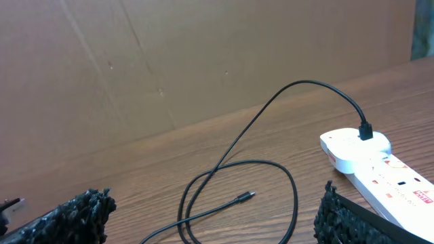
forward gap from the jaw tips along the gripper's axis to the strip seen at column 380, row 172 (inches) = 6
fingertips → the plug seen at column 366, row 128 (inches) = 10
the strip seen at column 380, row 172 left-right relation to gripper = right
